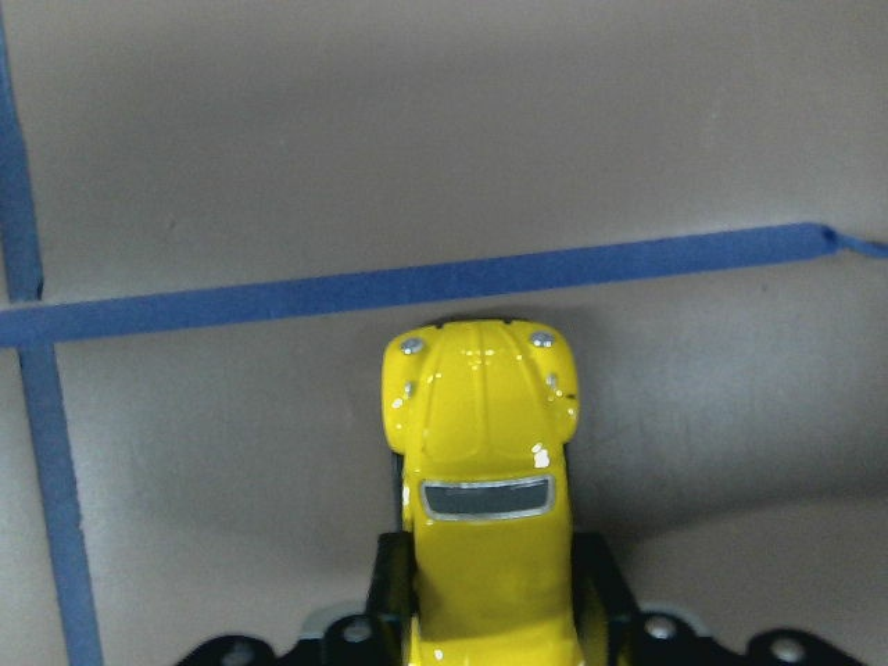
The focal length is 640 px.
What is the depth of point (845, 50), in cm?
17.1
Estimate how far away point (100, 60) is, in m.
0.17
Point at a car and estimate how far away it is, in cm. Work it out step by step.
Position in the image: (483, 458)
Opposite edges: (401, 495), (569, 491)
Size in pixels = sqrt((569 - 401)^2 + (495 - 491)^2) = 168 px
Real size ≈ 3.8 cm
Distance = focal length * real size / size in pixels = 640 * 3.8 / 168 = 14.5 cm
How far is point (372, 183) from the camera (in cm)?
17.4
